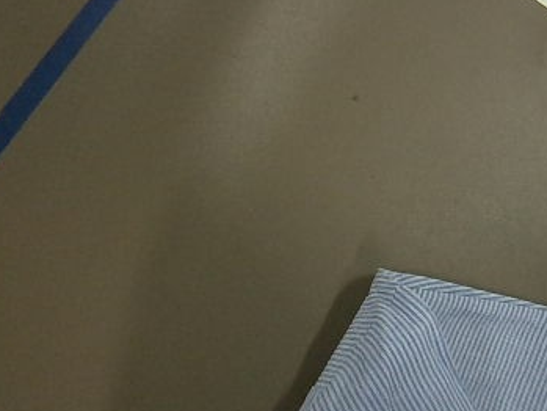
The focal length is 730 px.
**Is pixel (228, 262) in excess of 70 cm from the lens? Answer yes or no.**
no

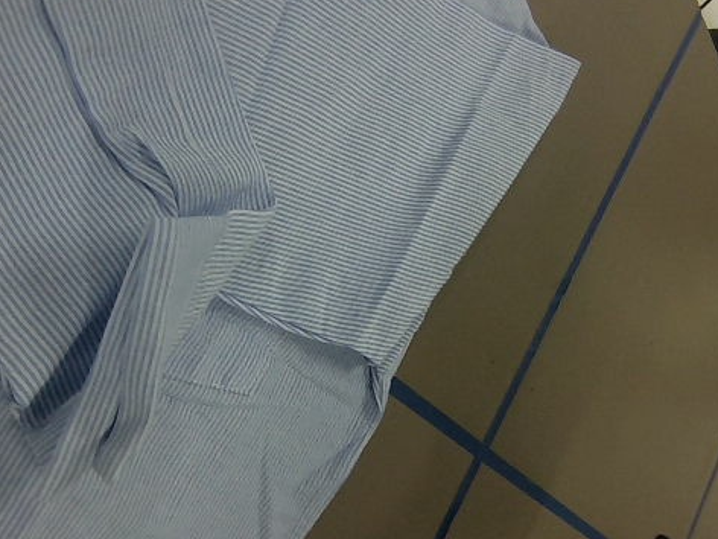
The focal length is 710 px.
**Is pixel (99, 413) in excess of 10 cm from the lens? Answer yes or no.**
yes

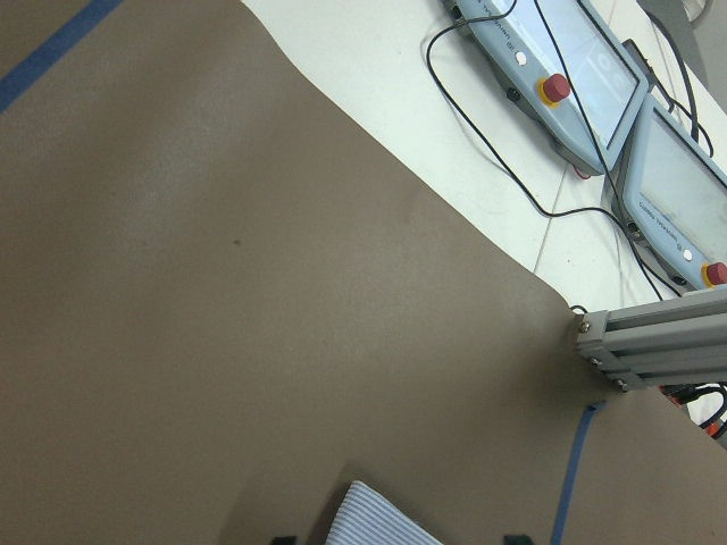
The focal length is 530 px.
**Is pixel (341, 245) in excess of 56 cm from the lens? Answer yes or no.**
no

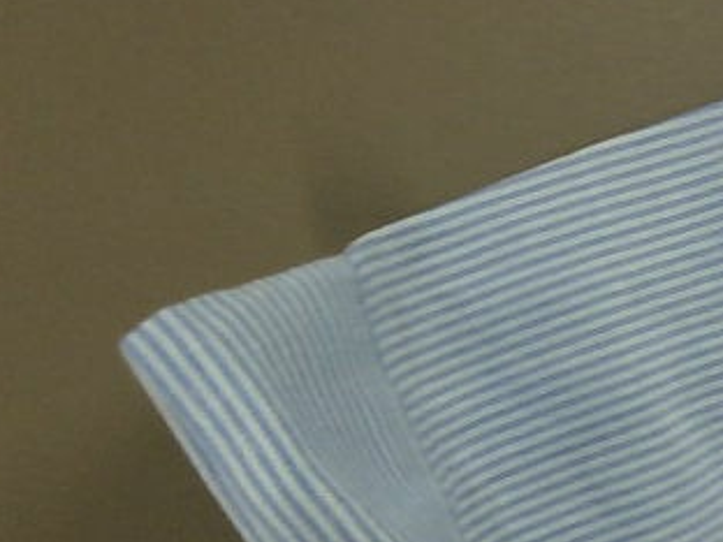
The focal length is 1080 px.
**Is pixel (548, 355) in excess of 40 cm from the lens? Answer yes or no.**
no

